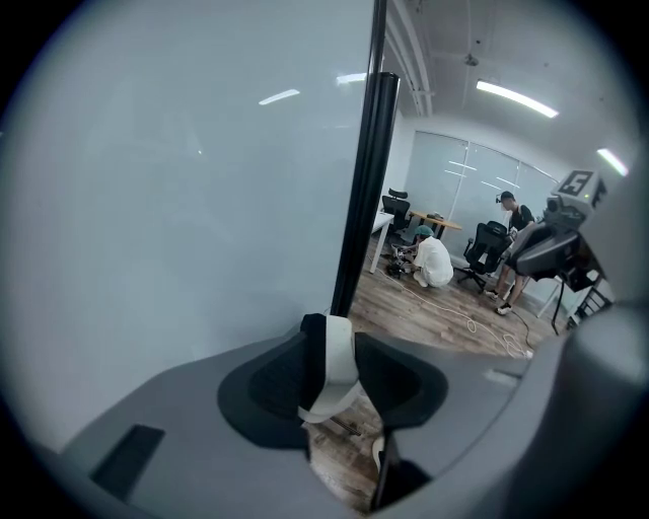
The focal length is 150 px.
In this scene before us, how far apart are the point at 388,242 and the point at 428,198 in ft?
4.007

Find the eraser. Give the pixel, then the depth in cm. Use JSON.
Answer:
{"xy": [330, 364], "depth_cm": 9.3}

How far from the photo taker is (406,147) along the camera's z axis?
8.117ft

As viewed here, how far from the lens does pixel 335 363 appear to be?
0.308 feet

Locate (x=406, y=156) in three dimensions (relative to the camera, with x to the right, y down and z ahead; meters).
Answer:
(1.614, -2.080, 2.554)

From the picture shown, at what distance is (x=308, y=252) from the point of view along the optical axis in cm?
10.2

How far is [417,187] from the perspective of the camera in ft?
8.729

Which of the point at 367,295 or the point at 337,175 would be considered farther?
the point at 367,295

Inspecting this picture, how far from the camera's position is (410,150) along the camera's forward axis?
2.485m

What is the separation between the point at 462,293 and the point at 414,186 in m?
2.204

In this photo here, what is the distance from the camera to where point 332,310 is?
192mm

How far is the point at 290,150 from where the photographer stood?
0.059 meters

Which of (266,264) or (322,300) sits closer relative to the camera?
(266,264)

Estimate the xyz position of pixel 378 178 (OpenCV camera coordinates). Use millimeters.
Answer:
(48, -74, 127)

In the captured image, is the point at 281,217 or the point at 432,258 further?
the point at 432,258

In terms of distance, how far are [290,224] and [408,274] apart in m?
2.357

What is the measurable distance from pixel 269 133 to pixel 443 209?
3500mm

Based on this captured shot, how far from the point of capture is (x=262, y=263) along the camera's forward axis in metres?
0.071
